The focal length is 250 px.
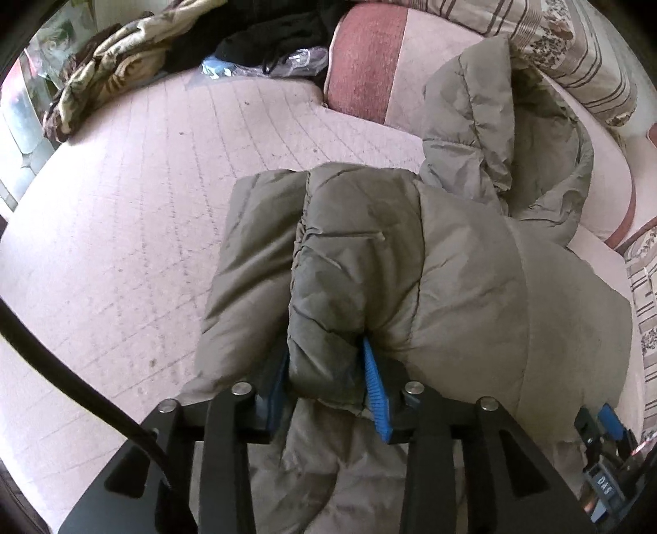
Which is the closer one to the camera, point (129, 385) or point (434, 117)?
point (129, 385)

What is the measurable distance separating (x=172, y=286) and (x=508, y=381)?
8.72 inches

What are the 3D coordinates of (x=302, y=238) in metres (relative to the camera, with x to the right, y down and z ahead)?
(-0.012, -0.018, 0.122)

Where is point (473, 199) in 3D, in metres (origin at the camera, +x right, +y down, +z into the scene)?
(0.127, -0.066, 0.186)

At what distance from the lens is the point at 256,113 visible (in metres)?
0.272

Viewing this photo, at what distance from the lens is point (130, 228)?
0.598ft

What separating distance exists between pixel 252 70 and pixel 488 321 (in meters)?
0.462

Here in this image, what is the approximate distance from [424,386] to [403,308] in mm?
38

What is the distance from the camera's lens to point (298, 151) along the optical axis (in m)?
0.256

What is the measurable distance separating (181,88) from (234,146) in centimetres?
22.3

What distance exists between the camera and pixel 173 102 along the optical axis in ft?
0.876

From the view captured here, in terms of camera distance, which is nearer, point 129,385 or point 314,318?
point 314,318

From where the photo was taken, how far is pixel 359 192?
115 mm

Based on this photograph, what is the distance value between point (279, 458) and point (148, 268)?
0.171 metres

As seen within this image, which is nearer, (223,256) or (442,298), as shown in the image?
(442,298)

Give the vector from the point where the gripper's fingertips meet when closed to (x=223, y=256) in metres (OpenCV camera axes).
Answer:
(-0.058, -0.045, 0.002)

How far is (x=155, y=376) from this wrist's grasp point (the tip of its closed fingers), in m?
0.126

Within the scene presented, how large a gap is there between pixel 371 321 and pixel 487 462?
0.232ft

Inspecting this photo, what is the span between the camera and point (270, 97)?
293 mm

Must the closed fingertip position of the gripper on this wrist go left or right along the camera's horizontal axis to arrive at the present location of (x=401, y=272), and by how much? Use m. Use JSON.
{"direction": "right", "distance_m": 0.033}

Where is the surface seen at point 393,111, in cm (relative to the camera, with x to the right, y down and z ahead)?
(9.8, -24.5, 31.1)

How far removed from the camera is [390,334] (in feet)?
0.332

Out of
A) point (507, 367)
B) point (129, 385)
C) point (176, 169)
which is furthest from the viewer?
point (176, 169)

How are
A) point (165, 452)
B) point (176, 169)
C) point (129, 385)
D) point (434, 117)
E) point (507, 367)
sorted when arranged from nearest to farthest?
point (165, 452)
point (507, 367)
point (129, 385)
point (434, 117)
point (176, 169)

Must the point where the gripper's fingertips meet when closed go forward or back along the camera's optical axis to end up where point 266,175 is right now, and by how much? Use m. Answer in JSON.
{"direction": "forward", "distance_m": 0.022}

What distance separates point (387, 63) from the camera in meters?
0.258

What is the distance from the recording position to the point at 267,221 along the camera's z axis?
13.2 centimetres
